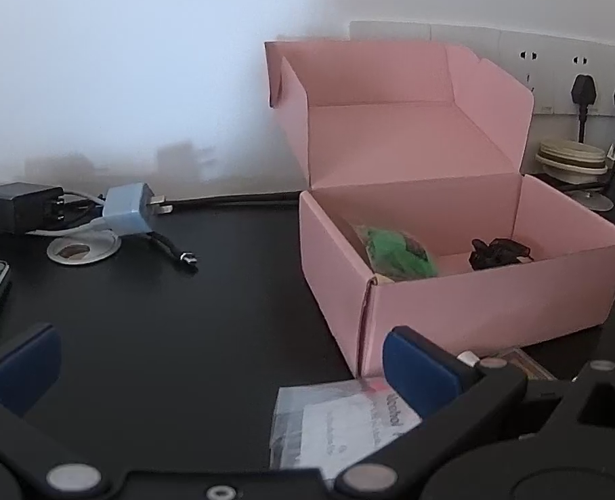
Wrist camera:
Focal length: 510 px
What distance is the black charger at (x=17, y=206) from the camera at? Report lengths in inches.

From the lens, the black charger at (x=17, y=206) is about 13.4 inches away.

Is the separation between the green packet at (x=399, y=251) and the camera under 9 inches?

No.

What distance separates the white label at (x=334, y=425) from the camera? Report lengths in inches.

The depth of the white label at (x=334, y=425) is 8.3 inches.

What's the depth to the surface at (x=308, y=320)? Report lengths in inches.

Relative to the camera, the surface at (x=308, y=320) sits at a depth of 11.4 inches.

